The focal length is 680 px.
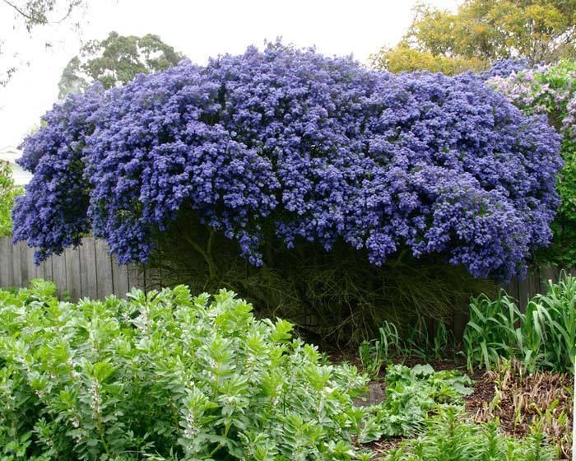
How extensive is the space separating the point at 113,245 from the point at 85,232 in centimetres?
122

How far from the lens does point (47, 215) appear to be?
6.69 m

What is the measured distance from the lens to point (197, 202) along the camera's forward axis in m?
5.49

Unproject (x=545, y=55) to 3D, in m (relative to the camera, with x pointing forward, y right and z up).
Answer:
(20.28, 7.73, 5.24)

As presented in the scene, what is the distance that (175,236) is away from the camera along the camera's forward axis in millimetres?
6422

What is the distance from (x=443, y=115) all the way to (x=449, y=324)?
2109 mm

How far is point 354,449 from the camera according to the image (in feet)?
10.3

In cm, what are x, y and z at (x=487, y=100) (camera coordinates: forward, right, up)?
(655, 193, 126)

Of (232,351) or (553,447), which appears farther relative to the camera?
(553,447)

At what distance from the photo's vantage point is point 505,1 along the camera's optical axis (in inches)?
818

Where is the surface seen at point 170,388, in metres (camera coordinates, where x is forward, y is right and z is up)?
(2.31, -0.40, -0.54)

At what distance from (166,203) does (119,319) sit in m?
2.33

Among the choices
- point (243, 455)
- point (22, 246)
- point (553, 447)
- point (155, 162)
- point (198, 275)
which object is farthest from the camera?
point (22, 246)

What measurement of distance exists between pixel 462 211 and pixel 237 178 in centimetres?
187

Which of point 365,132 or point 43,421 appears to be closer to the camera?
point 43,421

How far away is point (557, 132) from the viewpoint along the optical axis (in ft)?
24.9

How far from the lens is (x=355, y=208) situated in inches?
224

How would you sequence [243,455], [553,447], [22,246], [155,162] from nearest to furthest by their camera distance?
[243,455] < [553,447] < [155,162] < [22,246]

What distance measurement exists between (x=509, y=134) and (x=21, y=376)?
5.33 metres

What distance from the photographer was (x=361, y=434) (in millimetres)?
3033

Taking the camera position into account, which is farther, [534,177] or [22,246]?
[22,246]

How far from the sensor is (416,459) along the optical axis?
10.4 feet

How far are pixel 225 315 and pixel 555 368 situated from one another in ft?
10.3
